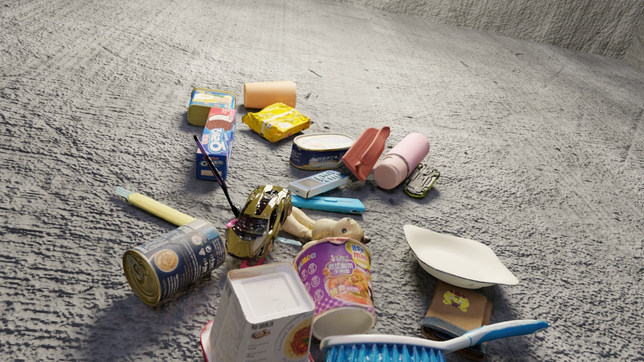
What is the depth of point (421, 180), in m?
0.95
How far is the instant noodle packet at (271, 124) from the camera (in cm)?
105.2
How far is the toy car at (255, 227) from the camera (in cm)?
70.0
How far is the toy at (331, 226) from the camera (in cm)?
73.4
